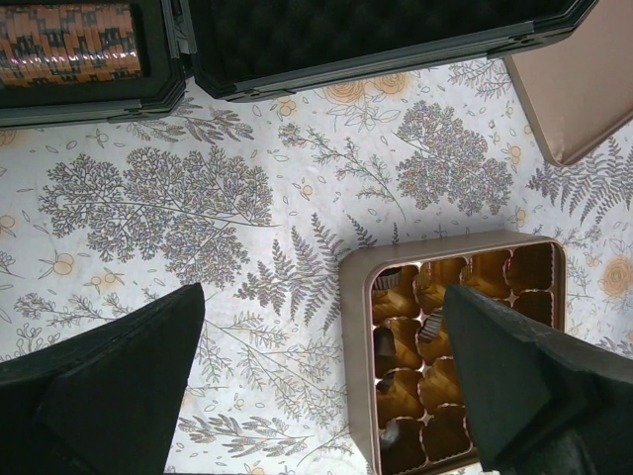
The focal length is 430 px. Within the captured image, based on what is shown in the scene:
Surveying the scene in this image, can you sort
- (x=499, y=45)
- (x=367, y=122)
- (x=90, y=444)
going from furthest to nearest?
(x=367, y=122) > (x=499, y=45) > (x=90, y=444)

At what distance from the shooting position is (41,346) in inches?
11.70

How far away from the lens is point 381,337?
1.135 ft

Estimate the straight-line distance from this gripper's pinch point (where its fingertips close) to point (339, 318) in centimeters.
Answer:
21.6

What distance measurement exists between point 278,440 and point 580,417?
12.98 inches

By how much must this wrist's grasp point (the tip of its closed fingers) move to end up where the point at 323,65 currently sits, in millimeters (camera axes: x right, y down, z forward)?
(1, -110, 75)

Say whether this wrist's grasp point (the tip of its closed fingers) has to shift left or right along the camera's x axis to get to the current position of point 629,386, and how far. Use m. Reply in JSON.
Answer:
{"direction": "right", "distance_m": 0.041}

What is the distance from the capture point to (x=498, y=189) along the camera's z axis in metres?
0.387

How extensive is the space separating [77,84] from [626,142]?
0.490 metres

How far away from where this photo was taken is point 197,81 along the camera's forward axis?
9.95 inches

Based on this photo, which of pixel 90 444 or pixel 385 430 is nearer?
pixel 90 444

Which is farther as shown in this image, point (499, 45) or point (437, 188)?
point (437, 188)

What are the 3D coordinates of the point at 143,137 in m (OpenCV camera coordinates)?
(-0.119, -0.070, 0.299)

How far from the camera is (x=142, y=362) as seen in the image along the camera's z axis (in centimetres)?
10.2

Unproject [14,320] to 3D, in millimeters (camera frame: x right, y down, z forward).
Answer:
(-204, 56, 291)

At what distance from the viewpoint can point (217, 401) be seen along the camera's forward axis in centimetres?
33.8

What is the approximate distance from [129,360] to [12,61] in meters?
0.204

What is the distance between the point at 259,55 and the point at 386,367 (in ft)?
0.827

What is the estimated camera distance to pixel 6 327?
0.951 feet

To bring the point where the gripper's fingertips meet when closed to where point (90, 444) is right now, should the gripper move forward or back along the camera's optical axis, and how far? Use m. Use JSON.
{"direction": "back", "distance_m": 0.069}

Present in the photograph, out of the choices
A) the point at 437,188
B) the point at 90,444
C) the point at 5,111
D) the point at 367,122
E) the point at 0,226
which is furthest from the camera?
the point at 437,188

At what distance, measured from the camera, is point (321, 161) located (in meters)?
0.337

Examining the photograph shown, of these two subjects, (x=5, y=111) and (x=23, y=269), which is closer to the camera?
(x=5, y=111)

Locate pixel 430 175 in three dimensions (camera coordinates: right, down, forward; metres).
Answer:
(0.099, -0.054, 0.365)

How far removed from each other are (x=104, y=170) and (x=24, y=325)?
0.118 meters

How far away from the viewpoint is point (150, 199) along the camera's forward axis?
305 millimetres

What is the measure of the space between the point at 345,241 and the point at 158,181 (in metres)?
0.150
